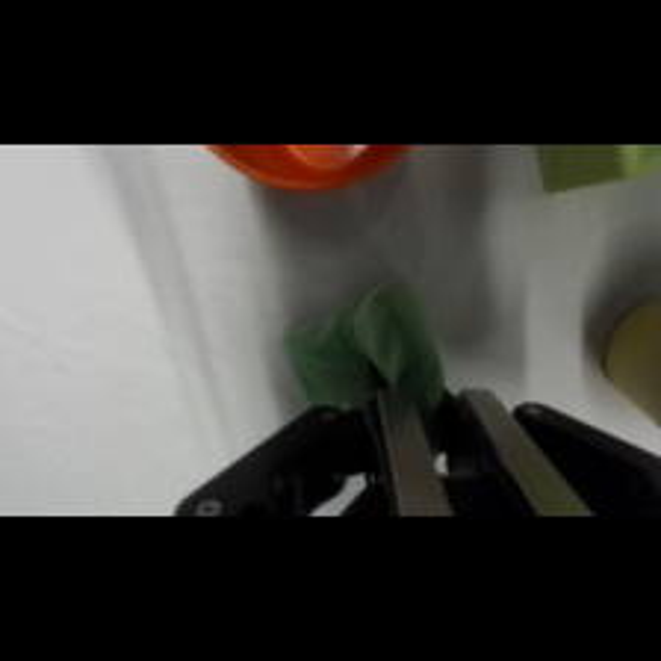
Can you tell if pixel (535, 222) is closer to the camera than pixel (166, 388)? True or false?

True

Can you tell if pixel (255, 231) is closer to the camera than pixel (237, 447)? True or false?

True

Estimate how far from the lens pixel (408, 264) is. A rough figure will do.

The estimated depth of pixel (408, 264) from the camera is 18 cm.

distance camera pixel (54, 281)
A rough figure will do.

The estimated depth of pixel (54, 281) from the camera is 19 cm.

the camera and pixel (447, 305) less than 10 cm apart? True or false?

False

